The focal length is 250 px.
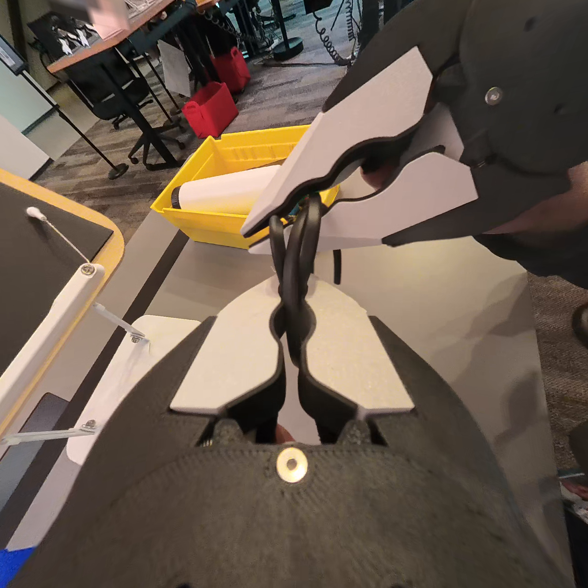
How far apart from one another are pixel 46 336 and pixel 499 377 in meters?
0.444

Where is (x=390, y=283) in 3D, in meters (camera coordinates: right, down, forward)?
(0.134, -0.015, 0.344)

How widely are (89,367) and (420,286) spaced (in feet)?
1.823

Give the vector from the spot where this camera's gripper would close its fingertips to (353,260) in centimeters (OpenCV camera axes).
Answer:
(9.2, -4.2, 23.8)

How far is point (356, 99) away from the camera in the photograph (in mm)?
100

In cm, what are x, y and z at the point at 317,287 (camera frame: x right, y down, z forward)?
(1.0, -0.3, 11.1)

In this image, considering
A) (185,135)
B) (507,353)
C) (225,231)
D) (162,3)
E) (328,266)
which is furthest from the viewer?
(185,135)

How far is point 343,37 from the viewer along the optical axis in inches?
105.51

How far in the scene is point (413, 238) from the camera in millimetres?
108

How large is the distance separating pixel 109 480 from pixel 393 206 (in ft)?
0.405

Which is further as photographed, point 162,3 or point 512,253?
point 162,3

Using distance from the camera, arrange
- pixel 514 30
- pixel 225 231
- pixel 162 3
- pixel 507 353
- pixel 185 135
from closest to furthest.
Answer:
pixel 514 30 → pixel 507 353 → pixel 225 231 → pixel 162 3 → pixel 185 135

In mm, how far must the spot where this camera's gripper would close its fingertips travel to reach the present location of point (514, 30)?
125

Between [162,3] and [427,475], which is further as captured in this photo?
[162,3]

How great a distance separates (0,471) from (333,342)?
0.608m

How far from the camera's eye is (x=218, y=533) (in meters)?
0.041

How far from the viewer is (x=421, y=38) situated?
0.093 meters

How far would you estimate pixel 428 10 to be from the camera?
0.091 metres

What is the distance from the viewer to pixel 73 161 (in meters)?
3.377

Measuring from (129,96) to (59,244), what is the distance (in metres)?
2.685

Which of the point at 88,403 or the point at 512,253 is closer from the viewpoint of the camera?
the point at 512,253

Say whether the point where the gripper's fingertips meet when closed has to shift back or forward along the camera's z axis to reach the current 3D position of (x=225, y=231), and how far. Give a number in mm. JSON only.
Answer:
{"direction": "forward", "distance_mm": 278}

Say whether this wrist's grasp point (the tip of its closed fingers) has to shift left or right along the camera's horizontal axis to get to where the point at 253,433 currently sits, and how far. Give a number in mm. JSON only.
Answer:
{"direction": "left", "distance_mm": 43}

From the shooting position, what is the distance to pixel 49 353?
0.239 meters

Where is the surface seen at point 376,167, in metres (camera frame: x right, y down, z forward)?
(0.044, -0.068, 0.133)

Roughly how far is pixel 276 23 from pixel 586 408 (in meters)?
4.968

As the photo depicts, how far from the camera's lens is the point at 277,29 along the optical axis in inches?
135.00
